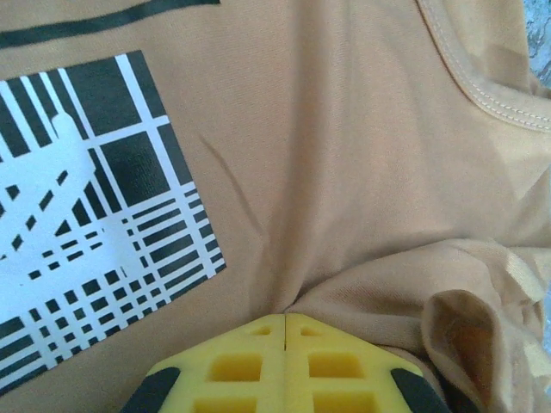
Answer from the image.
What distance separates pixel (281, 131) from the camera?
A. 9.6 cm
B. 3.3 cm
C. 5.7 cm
A.
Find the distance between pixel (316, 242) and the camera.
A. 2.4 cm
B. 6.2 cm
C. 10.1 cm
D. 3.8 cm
C.
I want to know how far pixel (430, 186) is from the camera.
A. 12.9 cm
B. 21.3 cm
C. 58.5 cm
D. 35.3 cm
A.
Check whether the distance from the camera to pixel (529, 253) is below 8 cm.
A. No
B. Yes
A.
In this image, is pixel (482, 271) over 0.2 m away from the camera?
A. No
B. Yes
A.
